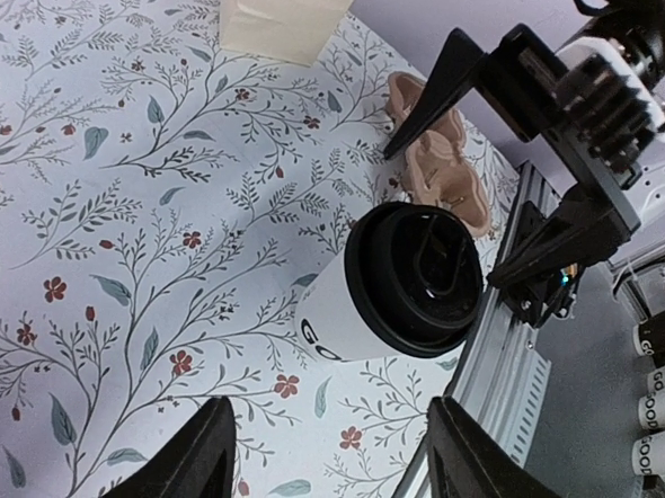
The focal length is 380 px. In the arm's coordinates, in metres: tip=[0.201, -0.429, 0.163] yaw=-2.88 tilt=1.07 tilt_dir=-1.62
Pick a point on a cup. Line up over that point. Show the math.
Cup: at (345, 312)
Where the gripper would land: (211, 419)
Error right in the image: about 0.045 m
Error up in the image: about 0.057 m
Image right, in the arm's axes = (cos(yaw), sin(yaw)) = (cos(-2.88), sin(-2.88)) = (-0.966, -0.259)
Image up, in the arm's axes = (-sin(yaw), cos(yaw)) = (0.259, -0.966)
Move = error right * image right + error up * image up = 0.045 * (-0.966, -0.259) + 0.057 * (0.259, -0.966) = (-0.029, -0.067) m
New position = tip + move = (0.201, -0.429) + (-0.029, -0.067) = (0.172, -0.496) m
Length of the move = sqrt((-0.029)^2 + (-0.067)^2) = 0.073 m
Lined up before moving (within 0.02 m)? 0.073 >= 0.02, so no
